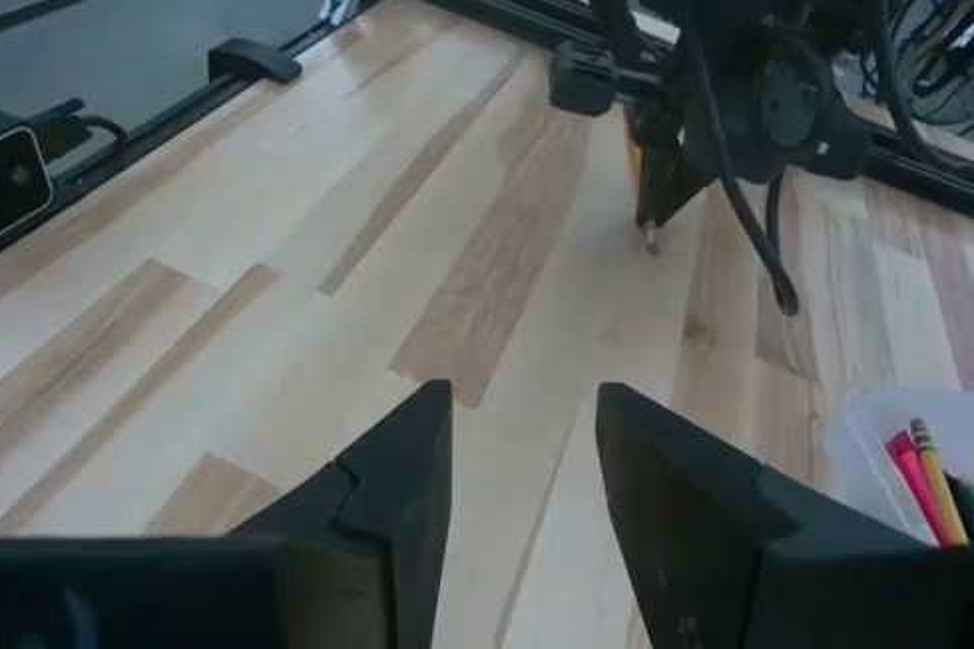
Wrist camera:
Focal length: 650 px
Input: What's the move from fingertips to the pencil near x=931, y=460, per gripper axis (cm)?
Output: right 22.0; down 13.3; forward 17.3
